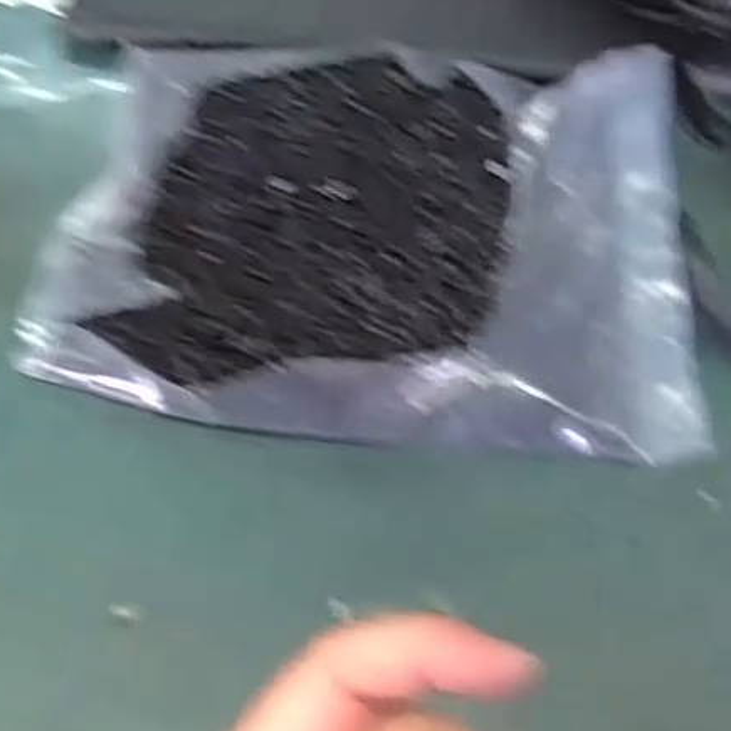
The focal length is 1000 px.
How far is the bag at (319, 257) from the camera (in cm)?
48.9
